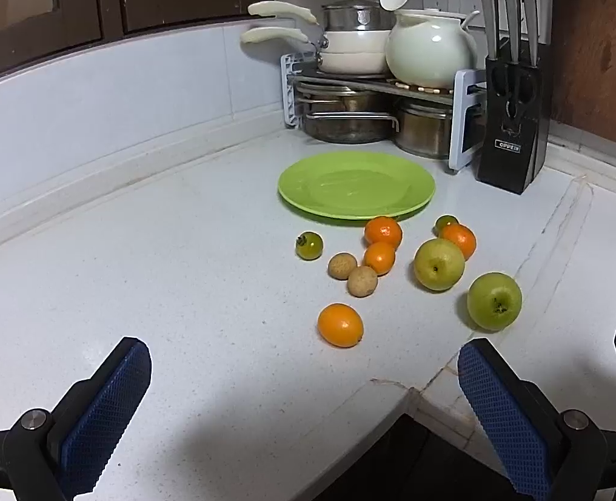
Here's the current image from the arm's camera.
The spot at x=374, y=222: less than 34 inches from camera?
=> Yes.
Depth check: which is nearer the camera, the spot at x=194, y=203 or the spot at x=6, y=364?
=> spot at x=6, y=364
What's the range from the camera to the spot at x=344, y=415 (inches)?
=> 9.8
Which is further into the scene, the spot at x=33, y=401 or the spot at x=108, y=69?
=> spot at x=108, y=69
